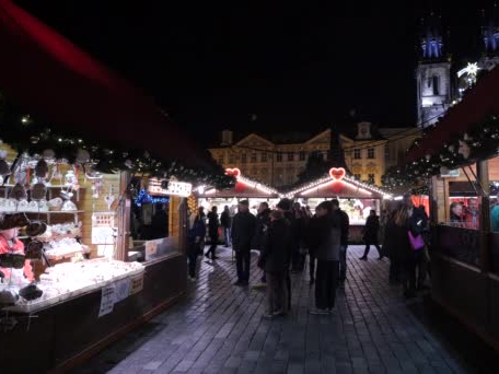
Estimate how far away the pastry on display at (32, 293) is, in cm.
389.6
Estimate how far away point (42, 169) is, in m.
4.35
